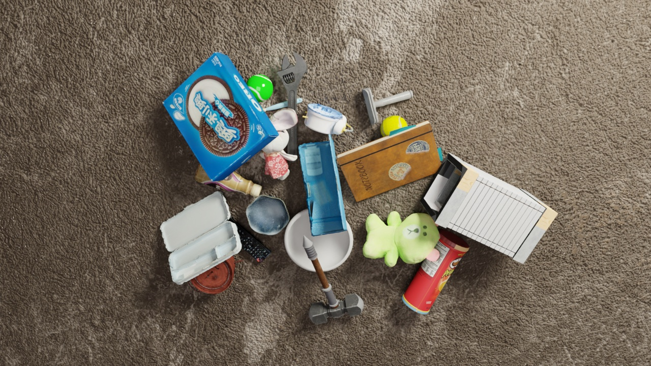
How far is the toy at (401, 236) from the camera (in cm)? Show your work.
Edge pixels: (365, 239), (439, 239)
True size across the view ≈ 18.8 cm
Apparent size = 439 − 365 = 74 px
Focal length ≈ 470 px
Depth = focal length × true size ÷ apparent size = 470 × 18.8 ÷ 74 = 119.4 cm
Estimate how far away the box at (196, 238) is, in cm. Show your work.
Edge pixels: (168, 261), (236, 226)
True size across the view ≈ 19.9 cm
Apparent size = √((236 − 168)² + (261 − 226)²) = 76 px
Depth = focal length × true size ÷ apparent size = 470 × 19.9 ÷ 76 = 123.1 cm
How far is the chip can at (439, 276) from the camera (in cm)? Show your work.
Edge pixels: (456, 235), (414, 311)
True size across the view ≈ 23.0 cm
Apparent size = √((456 − 414)² + (311 − 235)²) = 87 px
Depth = focal length × true size ÷ apparent size = 470 × 23.0 ÷ 87 = 124.3 cm
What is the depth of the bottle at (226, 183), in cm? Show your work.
Edge pixels: (195, 172), (261, 189)
True size across the view ≈ 17.3 cm
Apparent size = √((261 − 195)² + (189 − 172)²) = 68 px
Depth = focal length × true size ÷ apparent size = 470 × 17.3 ÷ 68 = 119.6 cm
